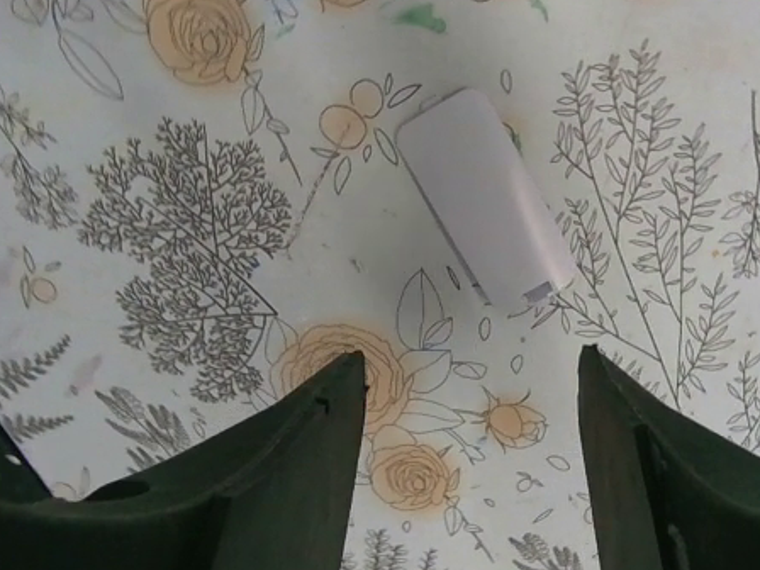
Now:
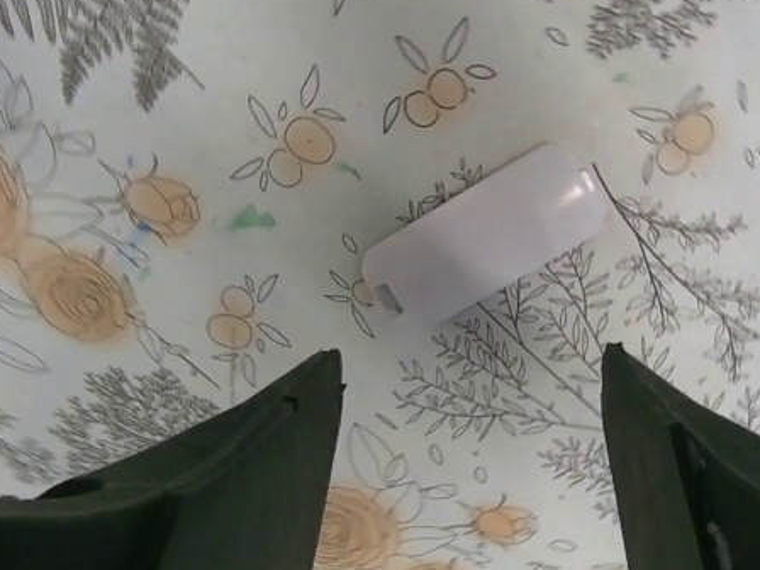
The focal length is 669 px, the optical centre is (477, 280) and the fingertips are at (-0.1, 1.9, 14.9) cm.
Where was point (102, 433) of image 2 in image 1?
[147, 191]
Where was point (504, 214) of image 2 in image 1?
[659, 108]
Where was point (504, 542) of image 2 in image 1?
[507, 442]
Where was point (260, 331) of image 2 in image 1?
[374, 138]
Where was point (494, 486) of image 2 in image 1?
[524, 379]
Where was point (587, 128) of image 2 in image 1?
out of view
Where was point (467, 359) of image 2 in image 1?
[560, 239]
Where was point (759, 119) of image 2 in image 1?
out of view
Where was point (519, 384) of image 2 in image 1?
[595, 281]
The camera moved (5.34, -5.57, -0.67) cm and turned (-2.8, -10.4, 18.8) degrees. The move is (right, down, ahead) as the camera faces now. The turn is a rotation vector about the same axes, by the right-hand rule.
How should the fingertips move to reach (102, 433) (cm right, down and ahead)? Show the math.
In image 1: (147, 191)
Lens distortion: small
Without the rotation = (147, 191) rotated by (2.8, 10.4, -18.8) degrees = (269, 251)
Parallax in y = 251 - 433 = -182 px
Pixels from centre = 251 - 280 = -29 px
Depth = (focal length * move down - pixels from centre * move ahead) / parallax = (669 * (-5.57) - (-29) * (-0.67)) / (-182) = (-3726.33 - 19.43) / (-182) = -3745.76 / (-182) = 20.6 cm
Right of the camera ≈ -11.7 cm
Down from the camera ≈ 4.8 cm
Offset = (right, down, depth) - fingertips = (-11.7, 4.8, 20.6) - (-0.1, 1.9, 14.9) = (-11.6, 2.9, 5.7) cm
Between the fingers? no
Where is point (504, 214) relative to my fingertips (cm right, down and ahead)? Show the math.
In image 1: (659, 108)
Lens distortion: small
Without the rotation = (659, 108) rotated by (2.8, 10.4, -18.8) degrees = (721, -13)
Parallax in y = -13 - 214 = -227 px
Pixels from centre = -13 - 280 = -293 px
Depth = (focal length * move down - pixels from centre * move ahead) / parallax = (669 * (-5.57) - (-293) * (-0.67)) / (-227) = (-3726.33 - 196.31) / (-227) = -3922.64 / (-227) = 17.3 cm
Right of the camera = (x - centre x) * depth / focal length = (504 - 477) * 17.3 / 669 = 0.7 cm
Down from the camera = (y - centre y) * depth / focal length = (214 - 280) * 17.3 / 669 = -1.7 cm
Offset = (right, down, depth) - fingertips = (0.7, -1.7, 17.3) - (-0.1, 1.9, 14.9) = (0.8, -3.6, 2.4) cm
Between the fingers? no
